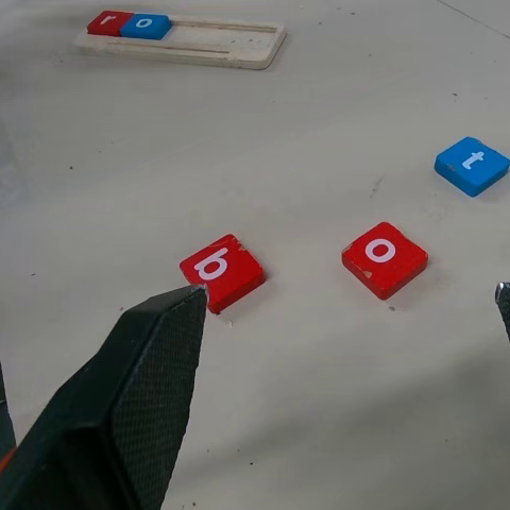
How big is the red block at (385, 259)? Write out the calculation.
Physical span ≈ 3.0 cm
Edge pixels: (362, 236), (408, 282)
Span in the image = √((408 − 362)² + (282 − 236)²) = 65 px
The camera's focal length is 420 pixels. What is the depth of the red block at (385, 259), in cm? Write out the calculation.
Distance from the camera = focal length × physical span ÷ span in the image = 420 × 3.0 ÷ 65 = 19.4 cm
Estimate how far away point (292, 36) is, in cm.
34.5
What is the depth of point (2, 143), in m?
0.283
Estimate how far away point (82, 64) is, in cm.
33.8
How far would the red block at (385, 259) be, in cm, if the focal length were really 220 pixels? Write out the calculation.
Distance from the camera = focal length × physical span ÷ span in the image = 220 × 3.0 ÷ 65 = 10.2 cm
